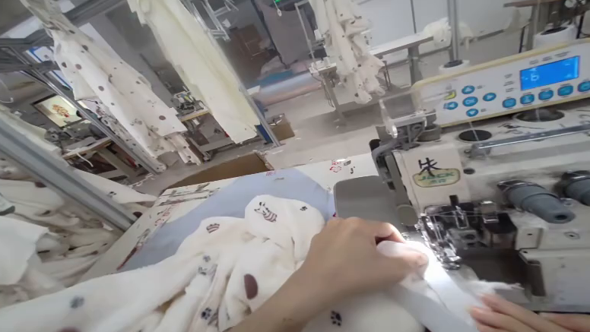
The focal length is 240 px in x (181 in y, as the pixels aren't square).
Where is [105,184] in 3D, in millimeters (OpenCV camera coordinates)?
(-670, 88, 794)

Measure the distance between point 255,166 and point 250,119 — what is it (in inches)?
13.79

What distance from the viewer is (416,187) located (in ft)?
0.728

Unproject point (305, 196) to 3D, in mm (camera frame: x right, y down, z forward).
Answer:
(22, 93, 570)

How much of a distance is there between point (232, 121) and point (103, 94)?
0.689 metres

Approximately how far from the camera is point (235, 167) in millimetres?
1316

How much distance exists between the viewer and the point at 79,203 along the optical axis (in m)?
0.744

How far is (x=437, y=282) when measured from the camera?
0.229m

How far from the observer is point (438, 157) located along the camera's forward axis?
208 millimetres

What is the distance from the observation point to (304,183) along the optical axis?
0.647 metres

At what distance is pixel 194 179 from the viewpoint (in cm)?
131.9

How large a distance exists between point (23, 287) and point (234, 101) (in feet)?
3.234

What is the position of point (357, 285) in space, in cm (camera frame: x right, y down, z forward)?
(4.5, 11.6, 19.2)

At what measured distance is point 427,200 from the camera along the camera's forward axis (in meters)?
0.226

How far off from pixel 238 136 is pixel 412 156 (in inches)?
41.58

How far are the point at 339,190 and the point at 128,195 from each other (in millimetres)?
842

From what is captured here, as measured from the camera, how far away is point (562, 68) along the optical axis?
23.0 cm
